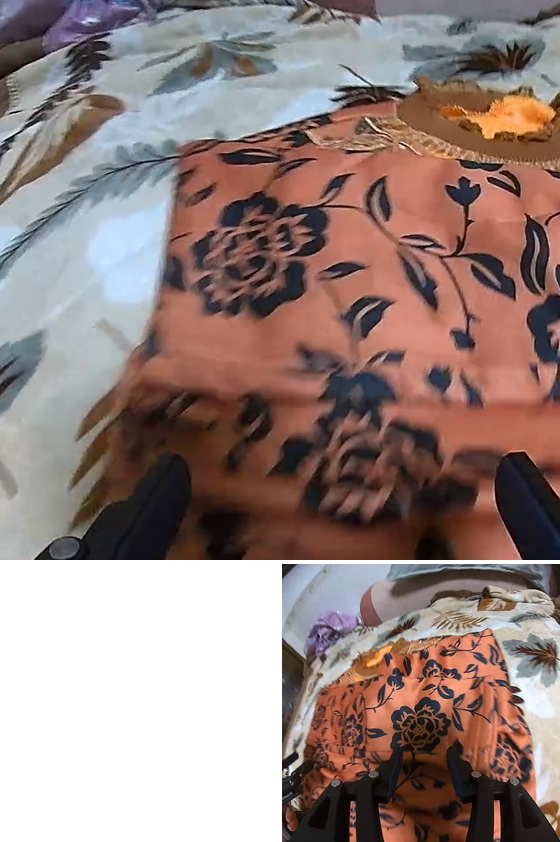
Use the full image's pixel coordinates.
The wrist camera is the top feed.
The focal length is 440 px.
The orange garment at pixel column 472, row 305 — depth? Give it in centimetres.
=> I'd say 18.9 cm.
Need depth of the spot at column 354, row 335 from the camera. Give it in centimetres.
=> Maybe 18.7 cm.
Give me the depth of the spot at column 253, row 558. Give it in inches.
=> Depth: 5.4 in.
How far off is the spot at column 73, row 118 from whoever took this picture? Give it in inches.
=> Depth: 14.4 in.
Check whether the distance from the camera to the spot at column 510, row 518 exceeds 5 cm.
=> Yes
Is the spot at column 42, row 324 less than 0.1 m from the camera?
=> No
